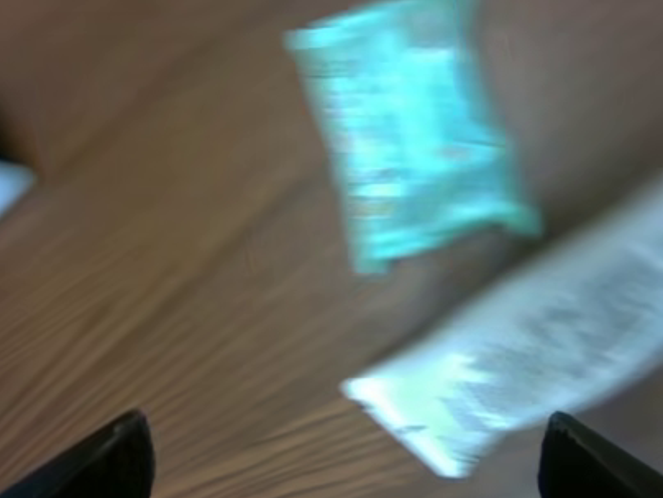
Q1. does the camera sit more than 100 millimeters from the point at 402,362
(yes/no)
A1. Yes.

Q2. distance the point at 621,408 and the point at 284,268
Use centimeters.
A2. About 18.5 centimeters.

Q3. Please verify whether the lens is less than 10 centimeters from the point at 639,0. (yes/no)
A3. No.

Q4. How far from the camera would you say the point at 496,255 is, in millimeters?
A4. About 264 millimeters.

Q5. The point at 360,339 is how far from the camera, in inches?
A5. About 11.4 inches.

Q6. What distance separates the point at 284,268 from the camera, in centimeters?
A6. About 30.1 centimeters.

